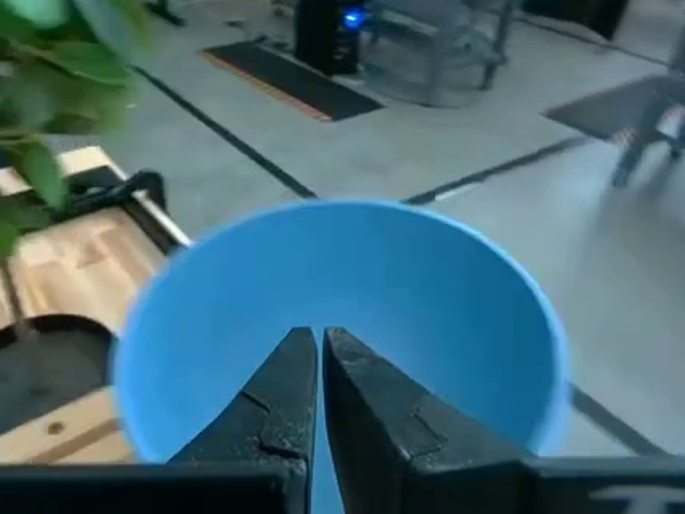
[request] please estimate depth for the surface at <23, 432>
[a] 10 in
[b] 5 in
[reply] a
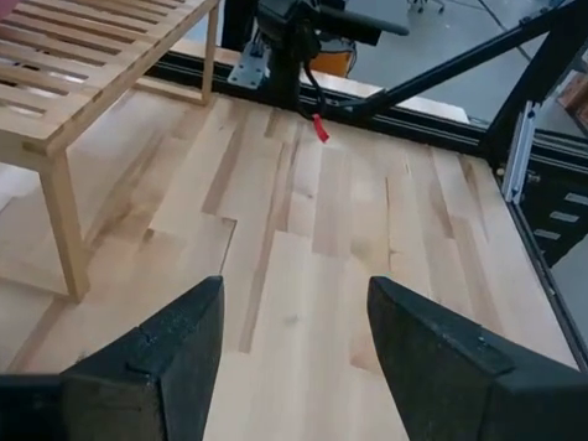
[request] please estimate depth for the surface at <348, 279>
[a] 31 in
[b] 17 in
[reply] b
